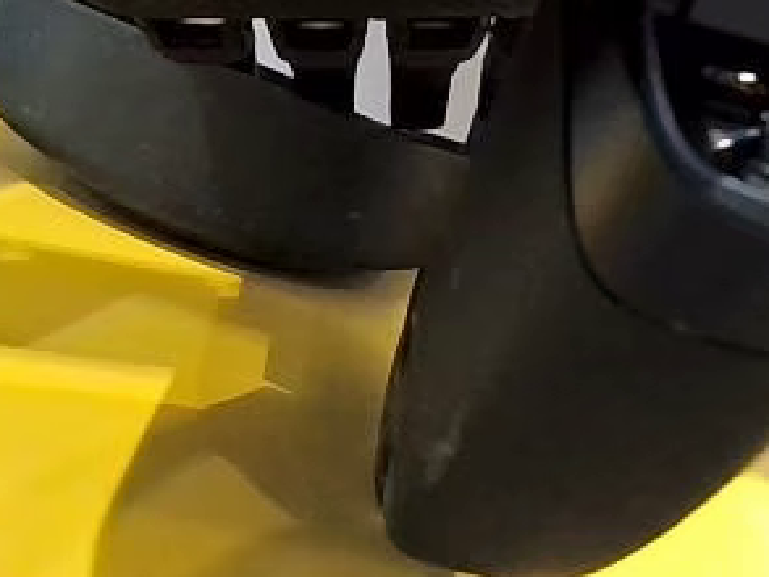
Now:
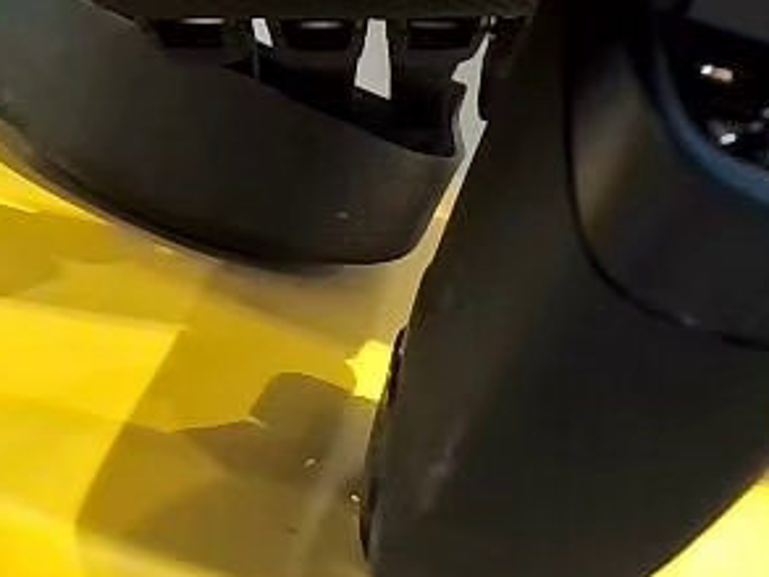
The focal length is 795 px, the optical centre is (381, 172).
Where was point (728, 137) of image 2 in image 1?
on the gripper
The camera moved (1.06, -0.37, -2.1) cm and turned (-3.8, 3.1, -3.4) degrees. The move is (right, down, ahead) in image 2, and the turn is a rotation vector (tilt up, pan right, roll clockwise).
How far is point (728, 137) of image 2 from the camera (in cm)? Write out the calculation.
In image 1: it moves with the camera, so can't triangulate
Depth ≈ 5.5 cm
